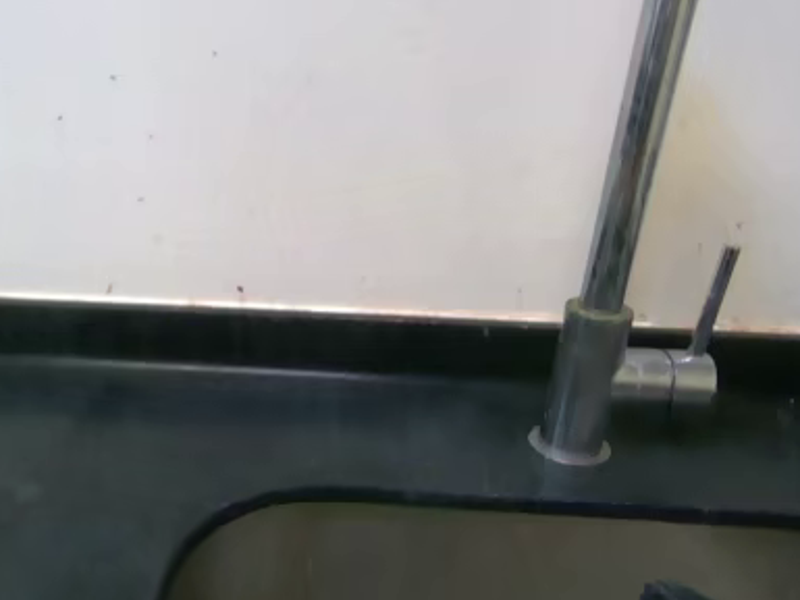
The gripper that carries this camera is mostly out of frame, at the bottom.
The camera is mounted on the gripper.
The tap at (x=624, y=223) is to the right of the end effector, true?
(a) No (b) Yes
(b)
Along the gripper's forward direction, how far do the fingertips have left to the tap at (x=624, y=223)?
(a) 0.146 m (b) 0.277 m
(b)
